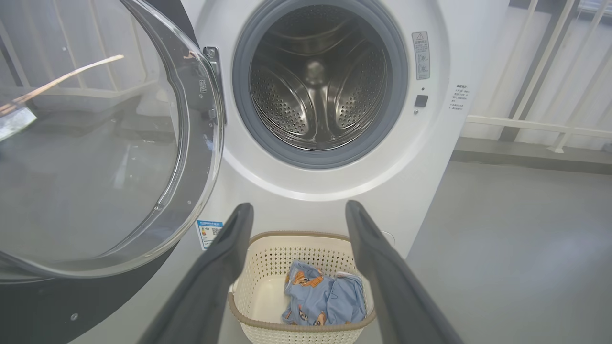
Work out how far the surface at (x=375, y=63) is from the camera's viewpoint. [m] Round it. Leave out the unit. -> 0.43
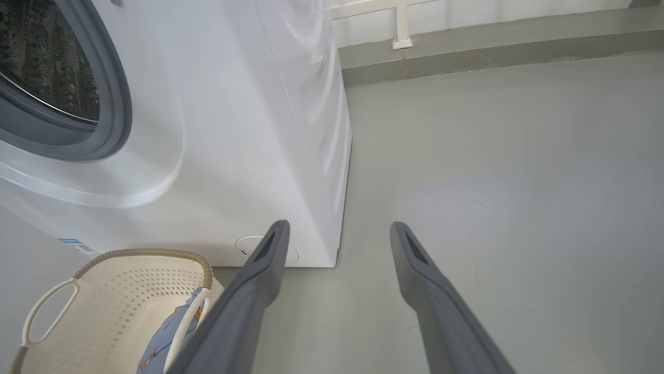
Work out how far the surface at (x=168, y=334) is from the camera's viewpoint. [m] Round it. Leave out the unit. -> 0.35
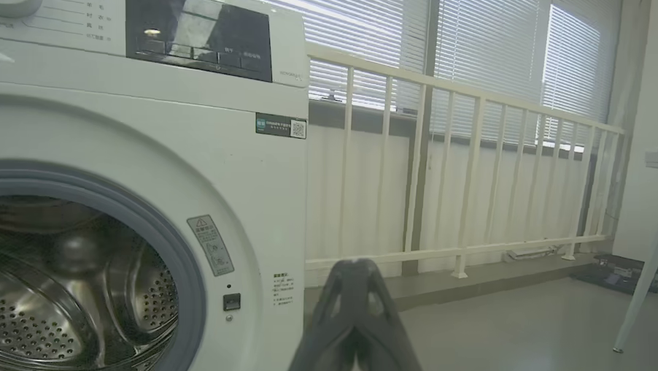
Work out how far the surface at (x=505, y=367) is from the camera's viewpoint. [m] Round it. Leave out the unit. -> 1.06
